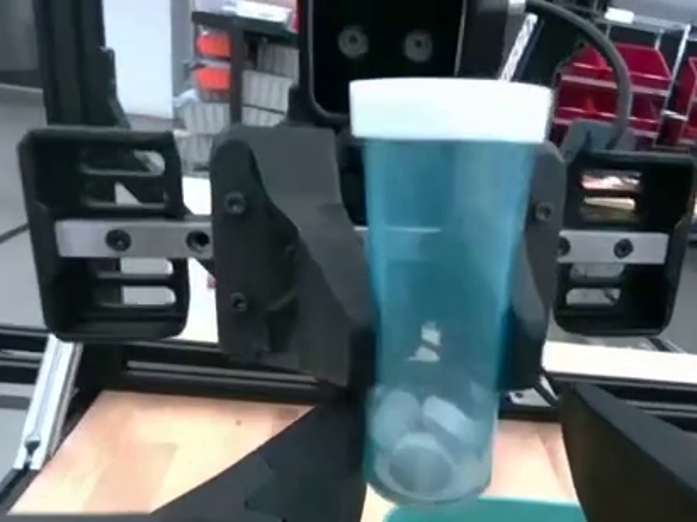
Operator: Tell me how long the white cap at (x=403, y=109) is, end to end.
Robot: Probably 2.8 centimeters.
